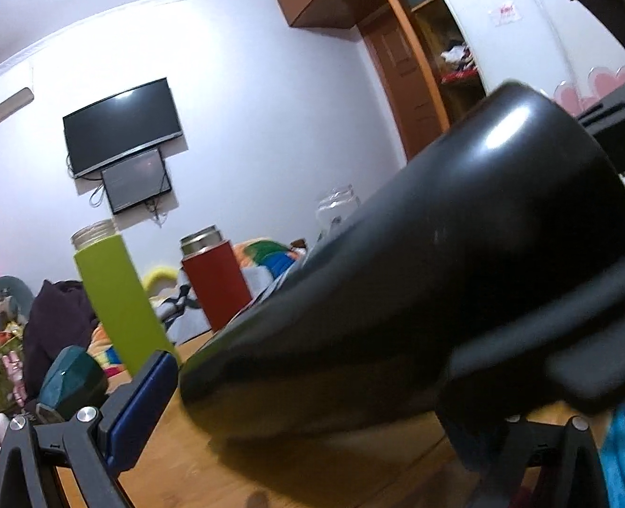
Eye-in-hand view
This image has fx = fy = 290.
Input: Camera-to-black cup at pixel [417, 295] range?
Output: approx. 0.046 m
Input: Camera-to-point at [118, 223] range?
Output: approx. 1.460 m
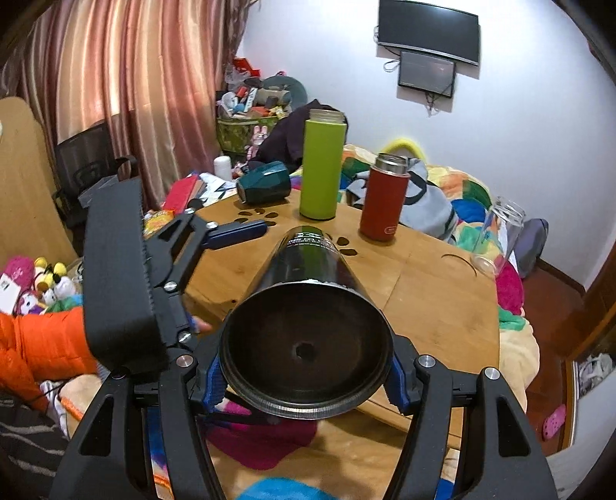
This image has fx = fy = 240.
Input: Camera-to-dark teal cup at pixel [266, 186] range?
Output: approx. 0.406 m
Input: Camera-to-green bottle at pixel [322, 169] range?
Output: approx. 0.349 m
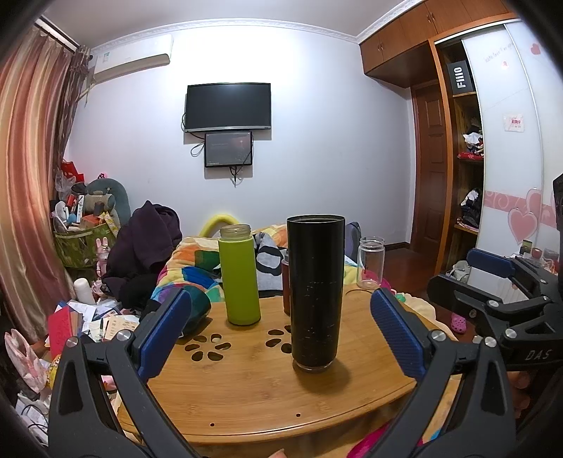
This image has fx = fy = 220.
Input: Camera-to-point at [397, 149] range?
Output: approx. 2.120 m
Input: Camera-to-wooden table at pixel [246, 395] range?
Output: approx. 0.208 m
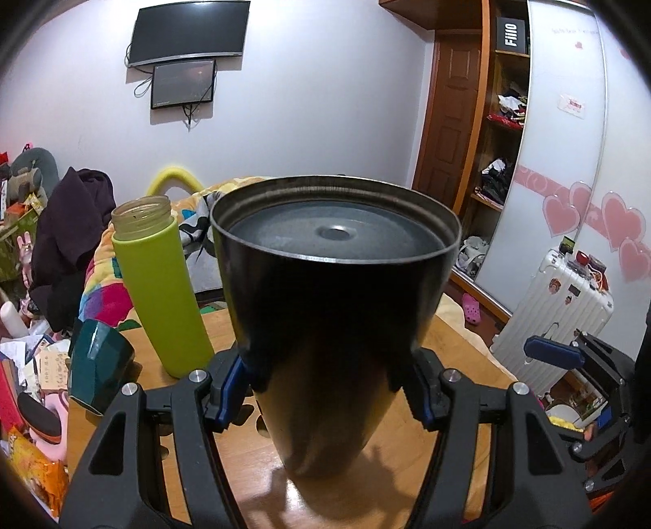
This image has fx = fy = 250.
Input: Camera-to-black steel cup at pixel [333, 309] range?
Output: approx. 0.049 m
Input: Camera-to-point at [210, 271] range?
Output: approx. 0.427 m
